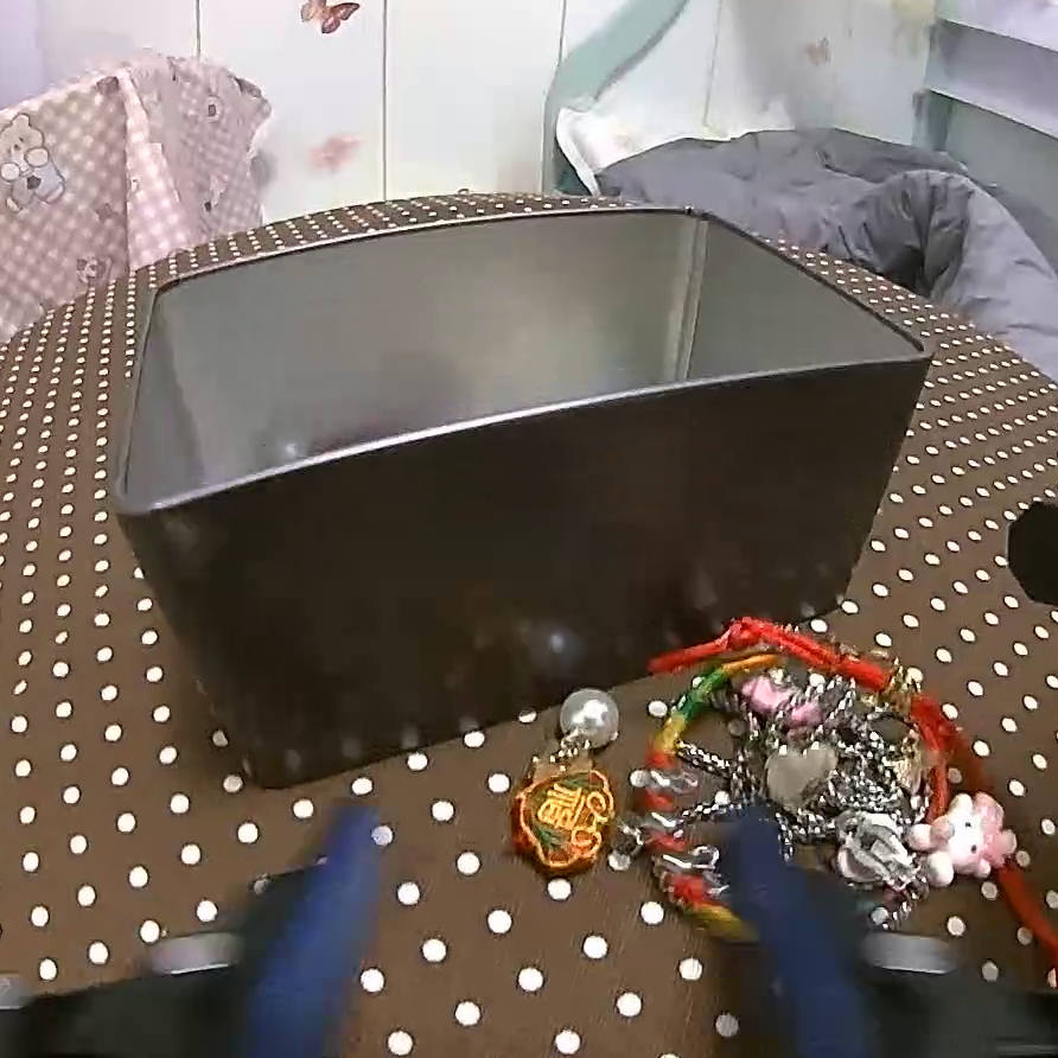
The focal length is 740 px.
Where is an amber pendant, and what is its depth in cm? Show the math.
Pixel: (560, 814)
Edges: (512, 825), (614, 817)
Apparent size = sqrt((614 - 512)^2 + (825 - 817)^2) = 102 px
Actual size: about 1.7 cm
Depth = focal length * actual size / apparent size = 740 * 1.7 / 102 = 12.3 cm
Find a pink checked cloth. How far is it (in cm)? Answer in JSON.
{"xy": [145, 139], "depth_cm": 61.2}
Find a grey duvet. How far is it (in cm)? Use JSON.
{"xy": [1014, 256], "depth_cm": 71.9}
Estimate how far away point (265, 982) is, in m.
0.07
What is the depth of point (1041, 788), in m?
0.13
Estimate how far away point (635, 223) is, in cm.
17.1
